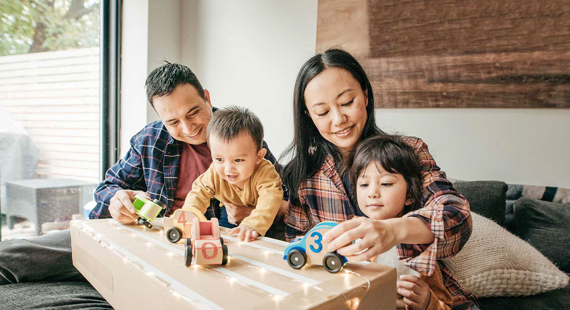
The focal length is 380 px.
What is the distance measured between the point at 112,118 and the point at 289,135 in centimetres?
135

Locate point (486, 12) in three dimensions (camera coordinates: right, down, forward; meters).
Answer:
(0.98, -0.69, 1.86)

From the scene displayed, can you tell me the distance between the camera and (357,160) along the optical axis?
3.59ft

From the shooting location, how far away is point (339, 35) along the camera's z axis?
2.29 m

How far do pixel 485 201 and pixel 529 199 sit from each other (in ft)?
0.74

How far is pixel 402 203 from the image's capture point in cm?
104

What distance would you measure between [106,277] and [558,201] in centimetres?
180

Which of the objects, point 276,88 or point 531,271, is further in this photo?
point 276,88

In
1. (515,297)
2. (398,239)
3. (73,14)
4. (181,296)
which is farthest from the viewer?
(73,14)

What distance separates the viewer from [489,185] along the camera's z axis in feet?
5.50

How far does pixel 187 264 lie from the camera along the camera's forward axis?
767 millimetres

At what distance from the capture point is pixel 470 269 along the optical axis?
1279 millimetres

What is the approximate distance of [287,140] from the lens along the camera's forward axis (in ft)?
8.39

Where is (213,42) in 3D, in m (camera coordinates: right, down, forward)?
(-0.54, -0.85, 2.91)

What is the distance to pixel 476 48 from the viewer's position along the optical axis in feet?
6.23

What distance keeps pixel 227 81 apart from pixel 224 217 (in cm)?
150

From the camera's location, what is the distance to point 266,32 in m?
2.62

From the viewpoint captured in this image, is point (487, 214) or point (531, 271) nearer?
point (531, 271)

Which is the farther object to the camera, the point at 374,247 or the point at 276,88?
the point at 276,88

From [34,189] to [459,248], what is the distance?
253 cm

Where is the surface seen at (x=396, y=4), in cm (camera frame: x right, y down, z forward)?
(61, -82, 209)

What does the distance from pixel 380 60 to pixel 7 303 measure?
196cm

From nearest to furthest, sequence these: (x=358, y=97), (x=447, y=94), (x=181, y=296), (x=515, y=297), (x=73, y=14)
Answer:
(x=181, y=296)
(x=358, y=97)
(x=515, y=297)
(x=447, y=94)
(x=73, y=14)
